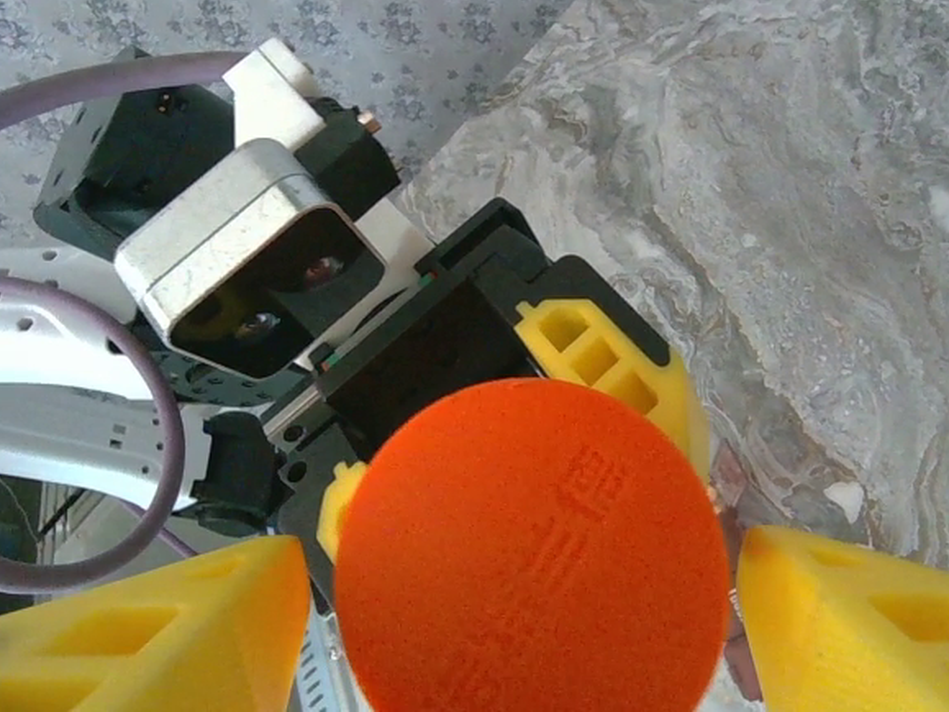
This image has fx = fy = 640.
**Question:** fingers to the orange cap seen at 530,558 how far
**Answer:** 19 millimetres in a straight line.

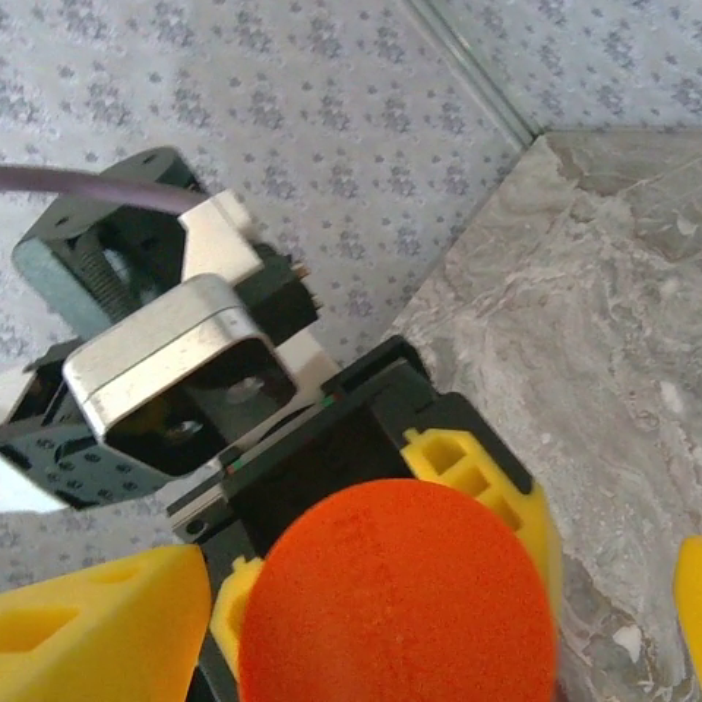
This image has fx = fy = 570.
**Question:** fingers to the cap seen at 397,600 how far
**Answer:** 11 millimetres in a straight line.

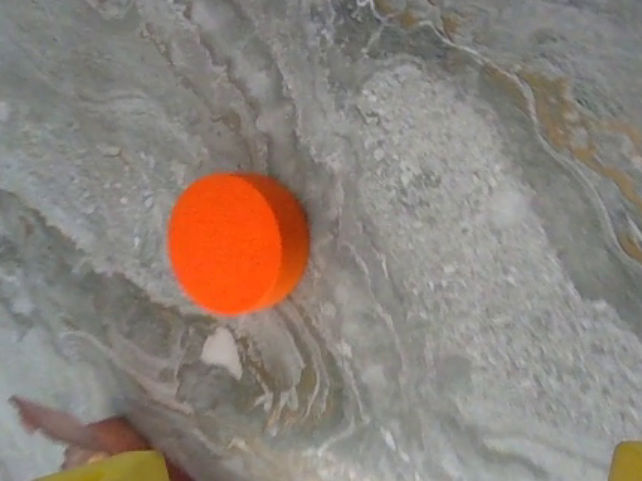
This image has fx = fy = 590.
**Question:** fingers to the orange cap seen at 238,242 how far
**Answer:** 127 millimetres in a straight line.

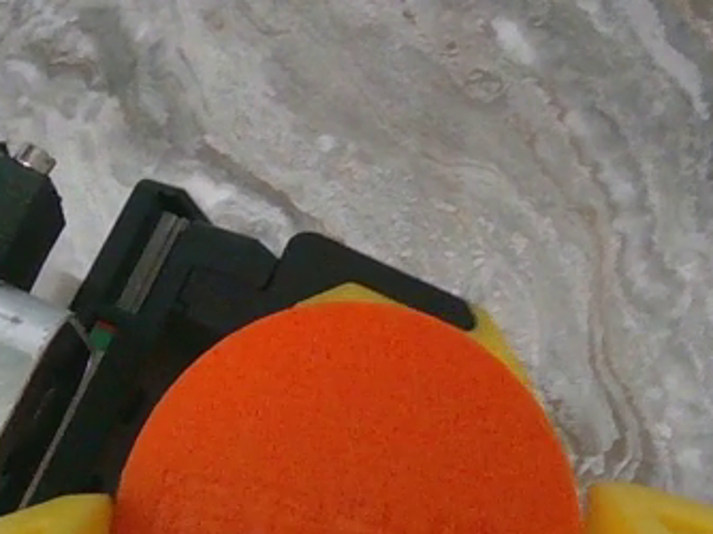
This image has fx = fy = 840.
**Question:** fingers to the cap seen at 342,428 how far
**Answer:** 15 millimetres in a straight line.

